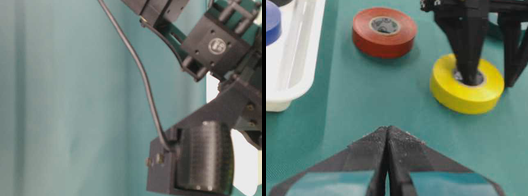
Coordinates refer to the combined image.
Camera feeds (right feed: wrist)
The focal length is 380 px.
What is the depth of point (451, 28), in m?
0.373
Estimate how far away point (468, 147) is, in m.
0.354
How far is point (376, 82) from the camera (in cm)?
40.2
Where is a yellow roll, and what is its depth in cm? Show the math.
Pixel: (453, 92)
Edge pixels: (430, 79), (503, 91)
Size in pixels = √((503 − 430)² + (91 − 79)²) = 74 px
Actual size ≈ 7.5 cm
Depth = focal length × actual size / size in pixels = 380 × 7.5 / 74 = 38.5 cm
